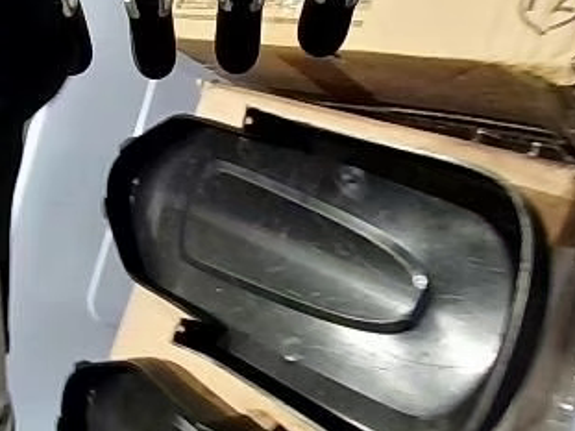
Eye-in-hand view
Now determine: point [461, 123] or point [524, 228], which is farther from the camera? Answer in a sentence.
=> Of the pair point [461, 123] and point [524, 228], the one farther out is point [461, 123].
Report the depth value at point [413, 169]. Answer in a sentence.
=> Point [413, 169] appears at a camera distance of 269 millimeters.
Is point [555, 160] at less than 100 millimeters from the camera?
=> No
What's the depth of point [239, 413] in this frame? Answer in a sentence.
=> Point [239, 413] sits 307 millimeters from the camera.
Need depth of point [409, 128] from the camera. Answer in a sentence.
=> Along the camera's viewing axis, point [409, 128] is 283 millimeters out.
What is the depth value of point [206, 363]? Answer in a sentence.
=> The z-distance from the camera to point [206, 363] is 323 millimeters.
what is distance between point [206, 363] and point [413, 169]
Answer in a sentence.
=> A string stretched from point [206, 363] to point [413, 169] would measure 153 millimeters.
